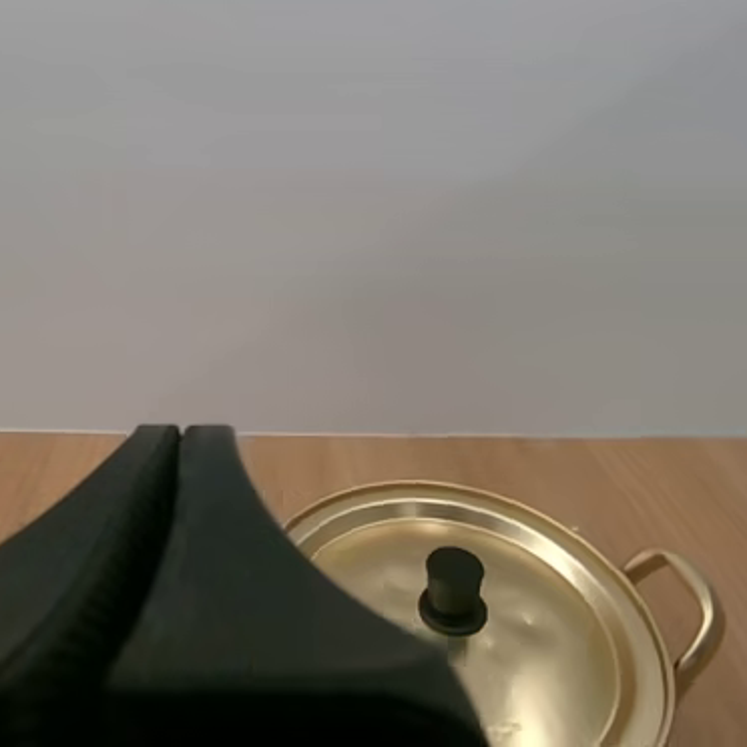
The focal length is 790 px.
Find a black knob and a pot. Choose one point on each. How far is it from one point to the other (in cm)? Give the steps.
Black knob: pixel (452, 607), depth ≈ 30.9 cm
Pot: pixel (547, 631), depth ≈ 31.6 cm
Gap in the image plane ≈ 4.3 cm
Depth gap = 31.6 - 30.9 = 0.7 cm
Straight-line distance = sqrt(gap in the image plane^2 + depth gap^2) = sqrt(4.3^2 + 0.7^2) = 4.4 cm
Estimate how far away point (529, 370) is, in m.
0.545
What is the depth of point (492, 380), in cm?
54.8
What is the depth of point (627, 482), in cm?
51.7
